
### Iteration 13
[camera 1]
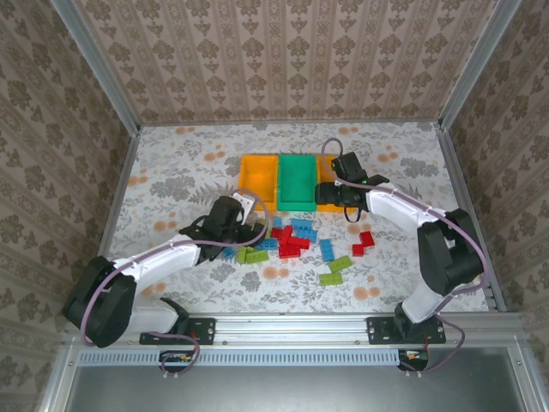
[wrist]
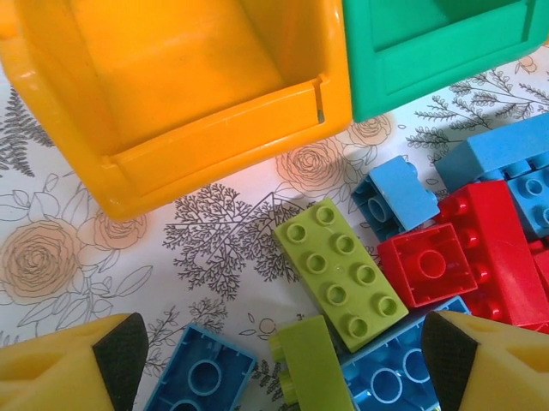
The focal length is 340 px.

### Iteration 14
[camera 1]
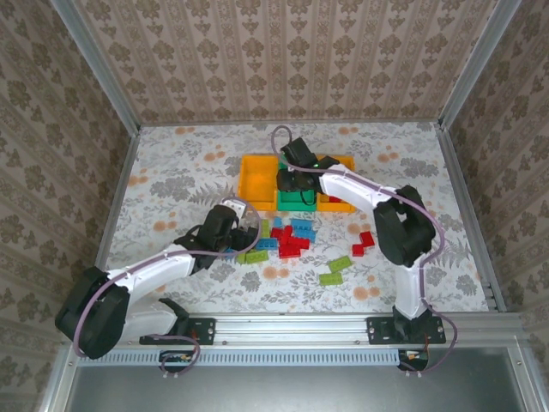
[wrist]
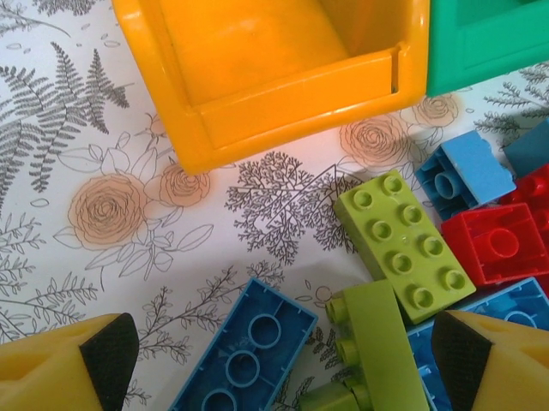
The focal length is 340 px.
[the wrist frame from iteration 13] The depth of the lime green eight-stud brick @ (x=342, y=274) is 14.9 cm.

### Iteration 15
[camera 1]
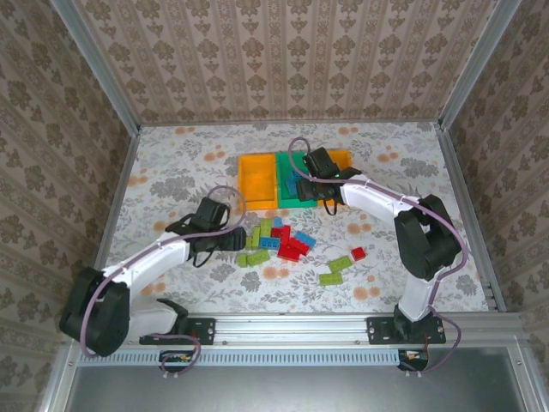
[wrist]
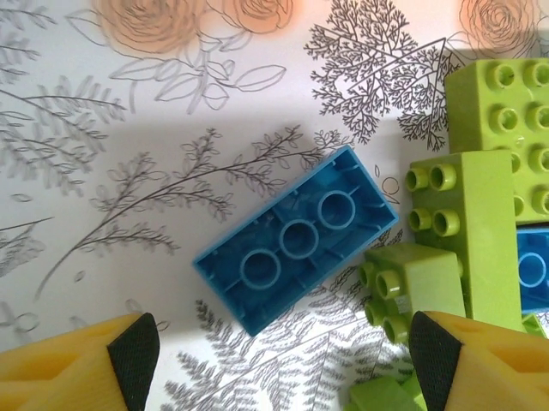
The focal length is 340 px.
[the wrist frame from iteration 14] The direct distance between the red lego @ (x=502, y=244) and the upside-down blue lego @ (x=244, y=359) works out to 12.1 cm.
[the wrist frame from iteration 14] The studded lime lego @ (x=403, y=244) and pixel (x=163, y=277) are 11.2 cm apart.
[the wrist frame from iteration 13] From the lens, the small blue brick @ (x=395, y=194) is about 14.9 cm away.
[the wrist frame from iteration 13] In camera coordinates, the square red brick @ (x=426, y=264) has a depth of 15.2 cm.
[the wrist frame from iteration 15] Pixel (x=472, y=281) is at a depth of 11.0 cm.
